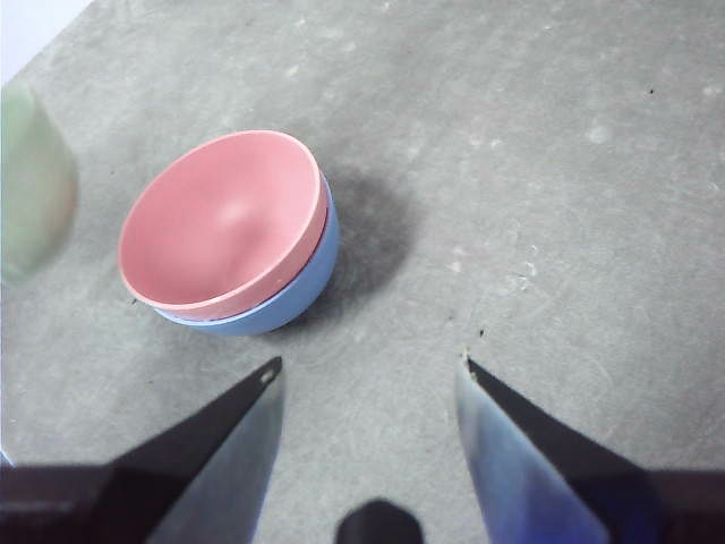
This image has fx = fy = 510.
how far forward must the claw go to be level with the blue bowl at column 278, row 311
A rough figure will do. It's 17 cm.
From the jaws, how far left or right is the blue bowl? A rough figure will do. 6 cm to the left to line up with the blue bowl.
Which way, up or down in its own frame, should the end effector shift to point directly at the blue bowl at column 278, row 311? In the gripper's frame, the vertical direction toward the blue bowl at column 278, row 311 is down.
